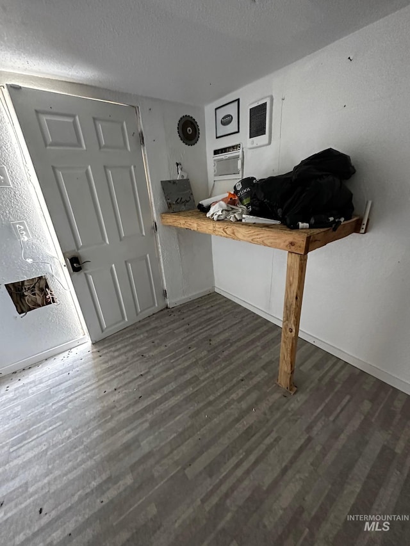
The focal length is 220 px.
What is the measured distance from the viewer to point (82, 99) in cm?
163

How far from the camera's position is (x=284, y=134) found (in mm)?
1682

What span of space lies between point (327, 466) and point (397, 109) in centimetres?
191

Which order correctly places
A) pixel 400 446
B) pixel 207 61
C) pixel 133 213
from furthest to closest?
pixel 133 213, pixel 207 61, pixel 400 446

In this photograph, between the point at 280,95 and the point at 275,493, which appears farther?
the point at 280,95

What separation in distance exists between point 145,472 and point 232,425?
0.53 meters

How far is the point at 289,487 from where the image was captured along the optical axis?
1057 mm

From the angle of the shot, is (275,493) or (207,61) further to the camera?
(207,61)

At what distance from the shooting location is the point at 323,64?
1.37 meters

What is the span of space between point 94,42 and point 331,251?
6.24ft

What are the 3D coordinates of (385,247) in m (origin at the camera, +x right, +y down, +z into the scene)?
(1.13, -0.16, 1.37)

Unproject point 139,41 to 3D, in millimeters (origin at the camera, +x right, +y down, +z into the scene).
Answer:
(-345, -1229, 1167)

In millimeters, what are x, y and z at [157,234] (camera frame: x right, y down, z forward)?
(-503, -405, 2314)

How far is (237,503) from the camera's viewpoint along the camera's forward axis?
102cm

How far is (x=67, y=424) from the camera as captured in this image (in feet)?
4.68

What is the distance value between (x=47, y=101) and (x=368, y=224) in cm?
230

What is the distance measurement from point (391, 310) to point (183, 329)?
1.68 meters

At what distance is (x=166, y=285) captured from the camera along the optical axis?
2543mm

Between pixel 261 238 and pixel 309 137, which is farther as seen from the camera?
pixel 309 137

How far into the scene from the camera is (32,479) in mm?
1164

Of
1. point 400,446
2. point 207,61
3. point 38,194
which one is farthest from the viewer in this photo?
point 38,194

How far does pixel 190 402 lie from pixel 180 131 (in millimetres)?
2383

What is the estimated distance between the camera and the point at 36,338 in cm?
191
